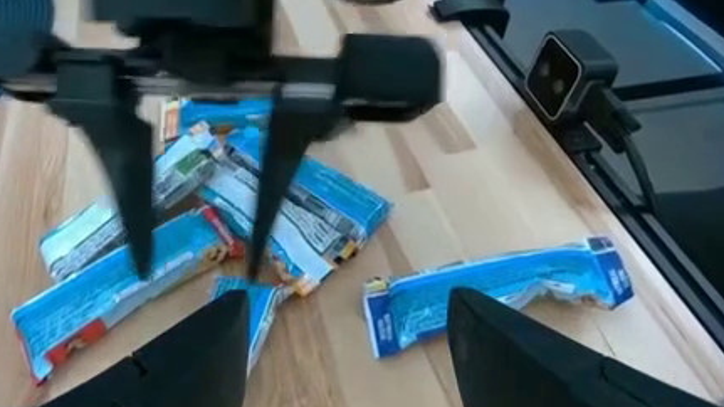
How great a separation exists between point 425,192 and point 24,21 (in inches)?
14.71

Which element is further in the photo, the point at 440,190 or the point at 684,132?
the point at 684,132

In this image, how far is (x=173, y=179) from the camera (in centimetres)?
28.9

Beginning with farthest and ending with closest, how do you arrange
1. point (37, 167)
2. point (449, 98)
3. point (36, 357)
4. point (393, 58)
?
1. point (449, 98)
2. point (37, 167)
3. point (36, 357)
4. point (393, 58)

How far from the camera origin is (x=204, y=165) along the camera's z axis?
296 mm

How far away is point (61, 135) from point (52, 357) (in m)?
0.17

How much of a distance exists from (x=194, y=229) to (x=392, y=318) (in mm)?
116

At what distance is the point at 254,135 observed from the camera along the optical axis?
0.34 meters

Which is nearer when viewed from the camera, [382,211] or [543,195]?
[382,211]

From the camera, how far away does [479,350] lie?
92 mm

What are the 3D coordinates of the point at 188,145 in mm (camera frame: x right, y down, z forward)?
(-98, -33, 301)

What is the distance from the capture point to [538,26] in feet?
7.04

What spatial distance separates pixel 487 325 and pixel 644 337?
0.772ft

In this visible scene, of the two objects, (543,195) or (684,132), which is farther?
(684,132)

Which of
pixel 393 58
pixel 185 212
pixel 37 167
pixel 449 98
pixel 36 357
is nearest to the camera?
pixel 393 58

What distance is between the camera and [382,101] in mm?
208

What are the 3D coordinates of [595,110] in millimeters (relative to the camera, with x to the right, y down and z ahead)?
(144, -58, 357)

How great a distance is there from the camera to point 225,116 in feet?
1.18

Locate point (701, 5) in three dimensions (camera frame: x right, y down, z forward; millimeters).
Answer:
(1228, -717, 2136)

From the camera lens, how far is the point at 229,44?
0.21m

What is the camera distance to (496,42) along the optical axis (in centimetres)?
46.0

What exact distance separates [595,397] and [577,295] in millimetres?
227

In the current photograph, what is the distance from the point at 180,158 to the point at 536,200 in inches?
8.40
